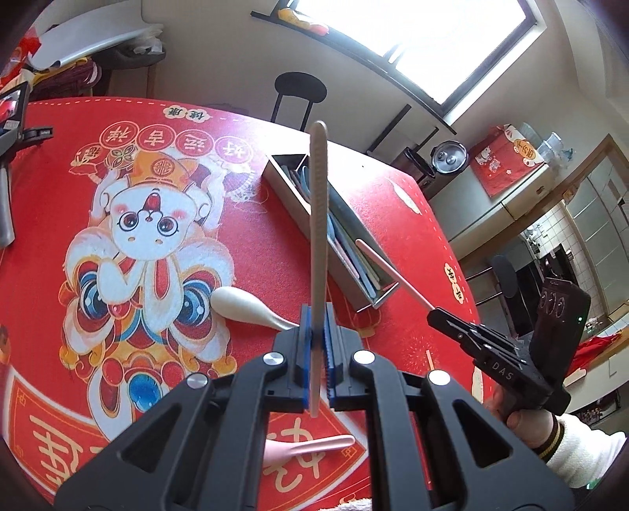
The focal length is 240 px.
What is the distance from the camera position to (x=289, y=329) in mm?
102

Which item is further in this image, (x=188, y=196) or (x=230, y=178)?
(x=230, y=178)

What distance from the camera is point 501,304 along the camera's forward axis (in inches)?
105.19

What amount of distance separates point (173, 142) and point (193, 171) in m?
0.08

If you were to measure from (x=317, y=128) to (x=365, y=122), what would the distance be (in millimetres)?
1521

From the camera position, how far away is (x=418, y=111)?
1282mm

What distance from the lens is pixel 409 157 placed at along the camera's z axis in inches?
51.01

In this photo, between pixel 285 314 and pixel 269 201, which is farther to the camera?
pixel 269 201

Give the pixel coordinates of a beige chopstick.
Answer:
(317, 236)

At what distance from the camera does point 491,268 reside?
3.619ft

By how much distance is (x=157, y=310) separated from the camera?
0.678ft

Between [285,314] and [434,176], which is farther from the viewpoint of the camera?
[434,176]

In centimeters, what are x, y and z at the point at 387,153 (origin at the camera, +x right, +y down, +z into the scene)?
(53.1, -71.9, 159.8)

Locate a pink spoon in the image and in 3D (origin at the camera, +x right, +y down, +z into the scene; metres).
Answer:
(311, 446), at (-0.004, 0.211, 0.201)

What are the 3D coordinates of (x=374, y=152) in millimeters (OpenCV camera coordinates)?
(419, -702, 1571)

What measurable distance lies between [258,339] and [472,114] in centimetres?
200.9

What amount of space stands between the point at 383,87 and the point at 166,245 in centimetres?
139.1

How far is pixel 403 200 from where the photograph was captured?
0.62 meters

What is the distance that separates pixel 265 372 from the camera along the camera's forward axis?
72 mm
